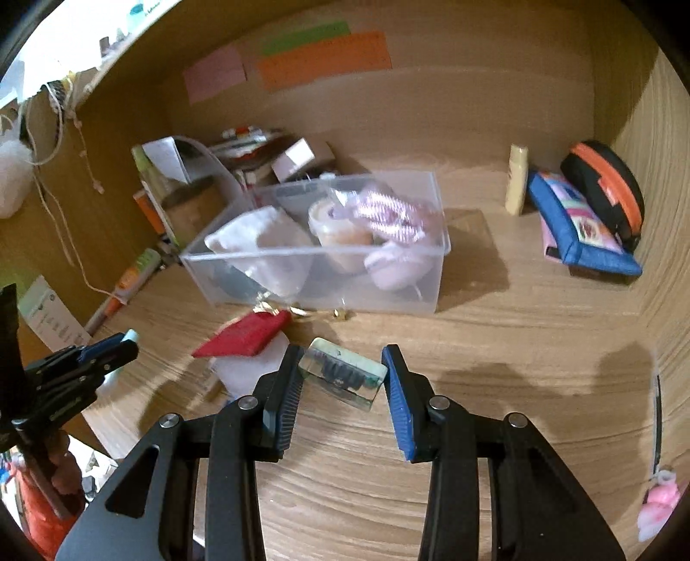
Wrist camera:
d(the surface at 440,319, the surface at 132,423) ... 32.4cm
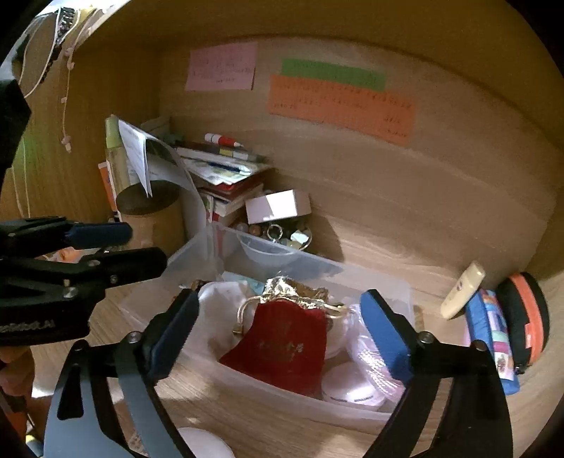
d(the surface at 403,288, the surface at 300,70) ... 31.3cm
